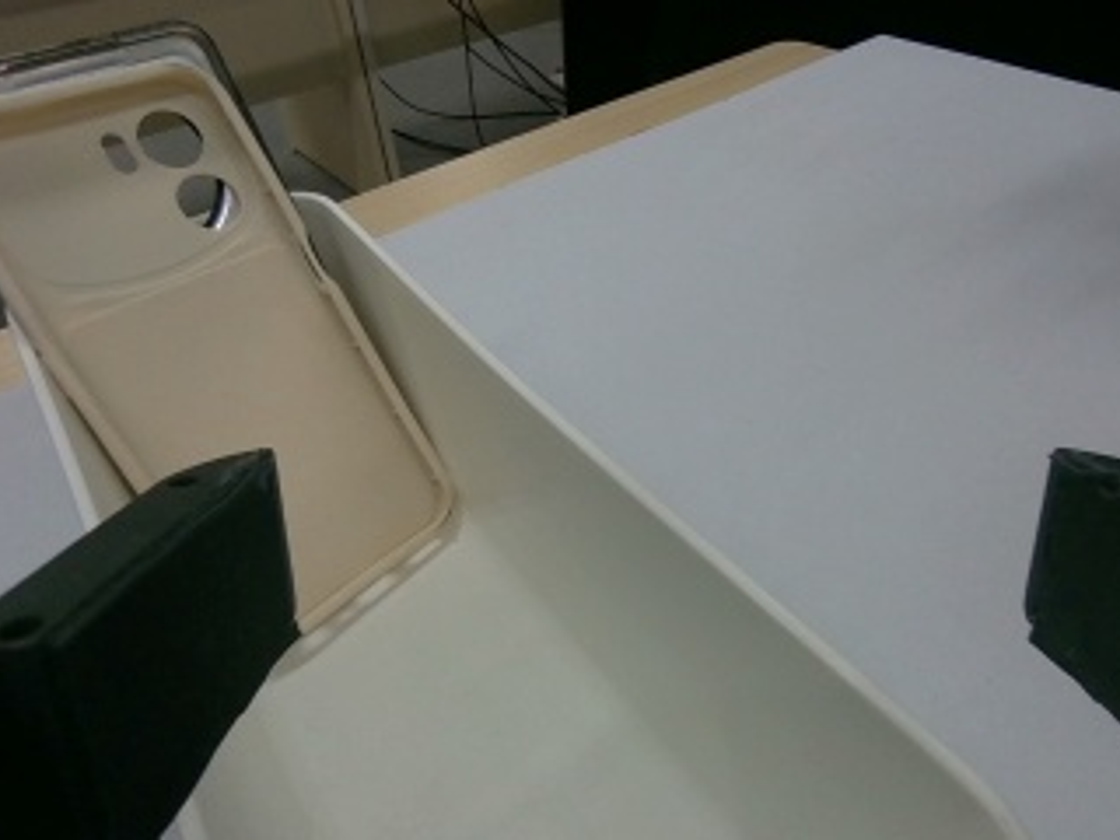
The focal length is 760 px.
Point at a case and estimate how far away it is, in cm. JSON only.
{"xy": [187, 351], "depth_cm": 22.7}
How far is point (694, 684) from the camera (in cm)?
17.8
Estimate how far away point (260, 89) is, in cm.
152.0
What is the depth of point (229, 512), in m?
0.077
